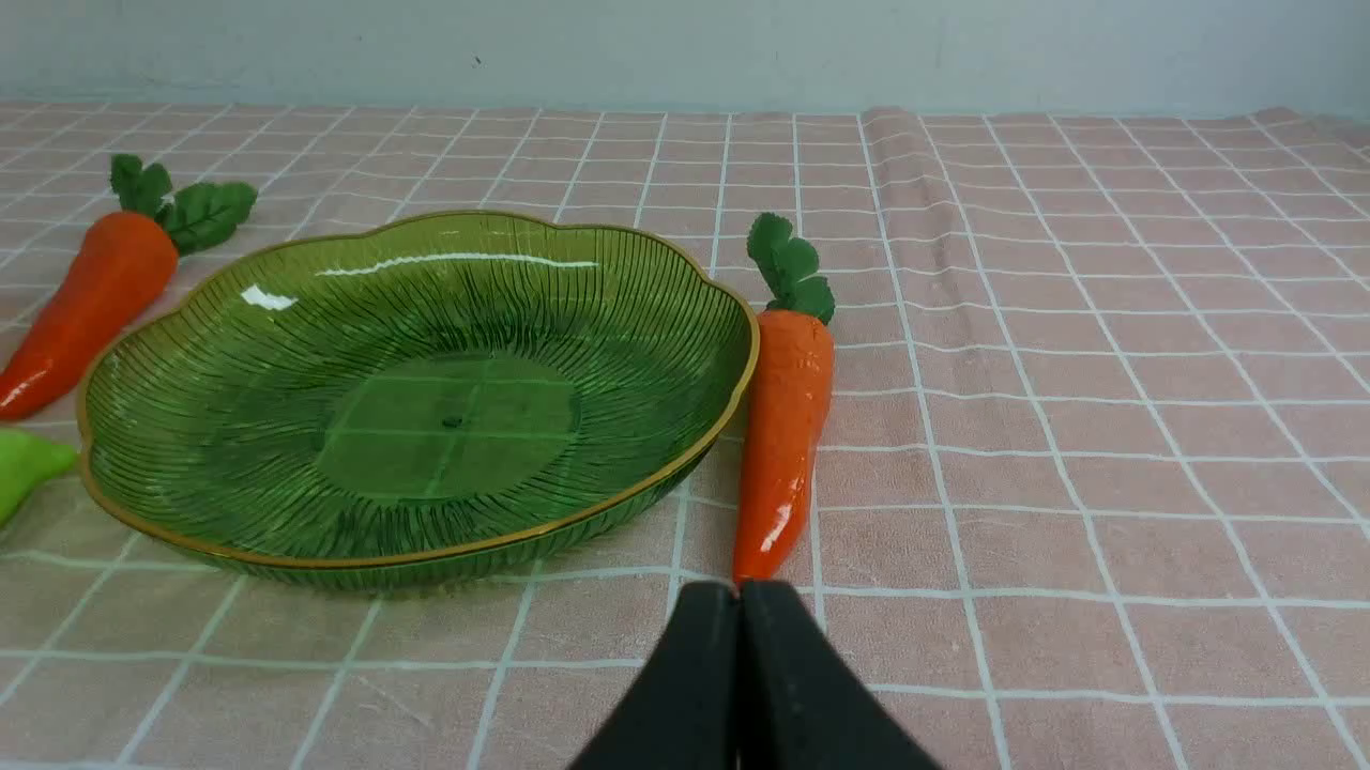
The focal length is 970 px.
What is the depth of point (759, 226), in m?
0.447
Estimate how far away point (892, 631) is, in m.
0.304
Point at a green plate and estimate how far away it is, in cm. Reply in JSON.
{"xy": [435, 388], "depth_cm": 42.2}
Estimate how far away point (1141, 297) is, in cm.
49.1
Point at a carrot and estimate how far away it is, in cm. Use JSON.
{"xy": [792, 383], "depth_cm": 36.9}
